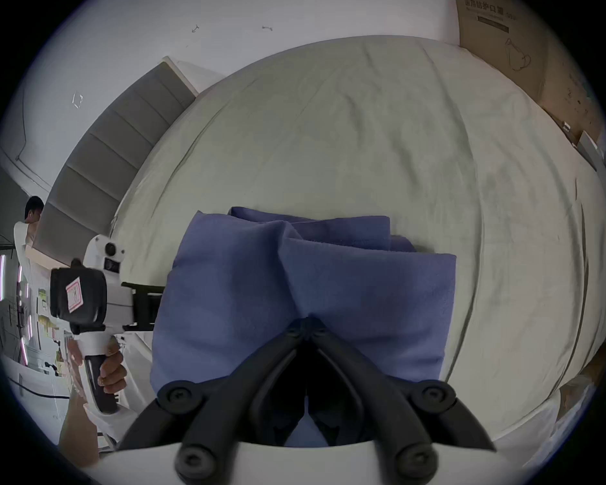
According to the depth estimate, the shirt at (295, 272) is 12 cm from the camera.
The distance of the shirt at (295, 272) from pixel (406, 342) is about 9 cm.
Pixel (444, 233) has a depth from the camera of 11 cm.
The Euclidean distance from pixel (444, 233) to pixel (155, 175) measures 61 cm.
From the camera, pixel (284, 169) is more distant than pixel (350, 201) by 4 cm.
